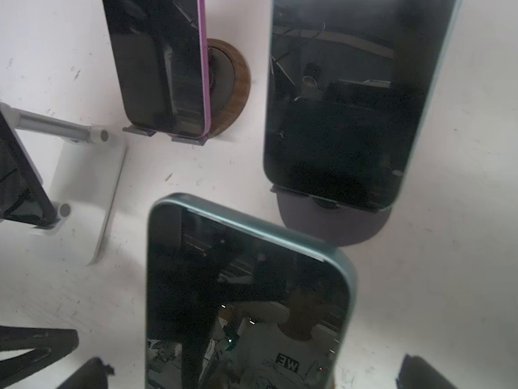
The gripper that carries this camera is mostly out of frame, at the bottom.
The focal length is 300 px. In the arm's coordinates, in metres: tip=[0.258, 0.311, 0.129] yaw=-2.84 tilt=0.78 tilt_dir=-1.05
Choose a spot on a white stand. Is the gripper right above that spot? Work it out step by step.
White stand: pixel (81, 192)
Where the gripper would land: (260, 369)
Gap right in the image ~ -0.184 m
Gap up in the image ~ 0.104 m
Image right, in the arm's axes = (cos(yaw), sin(yaw)) = (cos(-2.84), sin(-2.84)) = (-0.955, -0.297)
Image up, in the arm's axes = (-sin(yaw), cos(yaw)) = (0.297, -0.955)
Move = gap right * image right + gap up * image up = -0.184 * (-0.955, -0.297) + 0.104 * (0.297, -0.955) = (0.207, -0.045) m
New position = tip + move = (0.258, 0.311) + (0.207, -0.045) = (0.465, 0.266) m
Distance to move = sqrt(0.207**2 + (-0.045)**2) = 0.212 m
Lined up (within 0.02 m)? 0.212 >= 0.02, so no
